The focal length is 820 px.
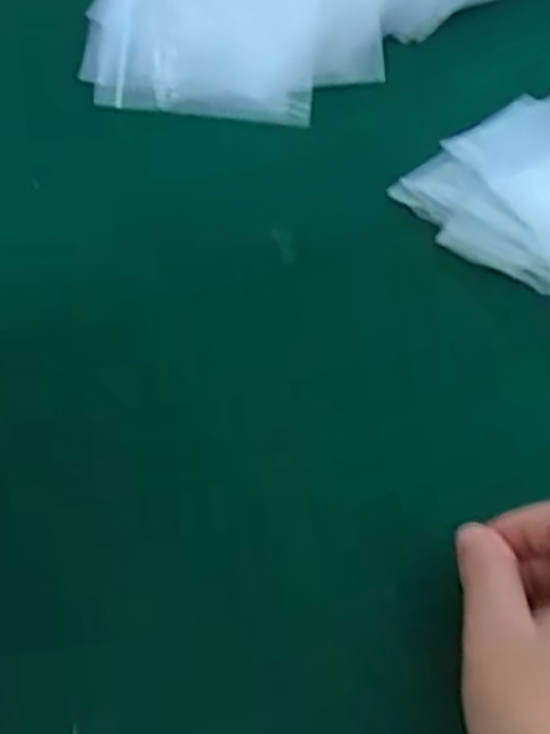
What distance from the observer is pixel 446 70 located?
48.5 cm

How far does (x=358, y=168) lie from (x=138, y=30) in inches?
5.87

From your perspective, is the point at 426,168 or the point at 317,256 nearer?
the point at 426,168

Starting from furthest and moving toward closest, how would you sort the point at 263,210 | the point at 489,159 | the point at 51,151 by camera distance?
1. the point at 51,151
2. the point at 263,210
3. the point at 489,159

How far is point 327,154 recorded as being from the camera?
0.474 meters

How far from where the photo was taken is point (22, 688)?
1.899 feet

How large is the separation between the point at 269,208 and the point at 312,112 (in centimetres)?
6.1

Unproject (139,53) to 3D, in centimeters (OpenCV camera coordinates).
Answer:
(-7.9, -18.3, 47.3)

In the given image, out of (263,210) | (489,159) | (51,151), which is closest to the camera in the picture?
(489,159)

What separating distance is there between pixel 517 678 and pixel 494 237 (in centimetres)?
22.3

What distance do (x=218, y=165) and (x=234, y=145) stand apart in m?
0.015

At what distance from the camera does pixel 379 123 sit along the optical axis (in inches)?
18.48

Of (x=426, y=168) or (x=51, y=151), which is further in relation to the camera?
(x=51, y=151)

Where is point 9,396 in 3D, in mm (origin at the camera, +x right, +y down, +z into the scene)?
(-192, 21, 583)

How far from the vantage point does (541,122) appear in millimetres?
462

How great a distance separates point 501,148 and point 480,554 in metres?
0.246

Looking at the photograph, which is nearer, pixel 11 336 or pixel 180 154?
pixel 180 154

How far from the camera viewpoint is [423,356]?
490mm

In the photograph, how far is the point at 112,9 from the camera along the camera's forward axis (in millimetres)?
461

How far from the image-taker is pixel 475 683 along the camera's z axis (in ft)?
0.820

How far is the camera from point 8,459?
1.930 feet

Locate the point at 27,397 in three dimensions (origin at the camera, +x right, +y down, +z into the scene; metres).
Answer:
(-0.176, 0.021, 0.576)

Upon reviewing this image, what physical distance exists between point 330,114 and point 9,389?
0.978 ft
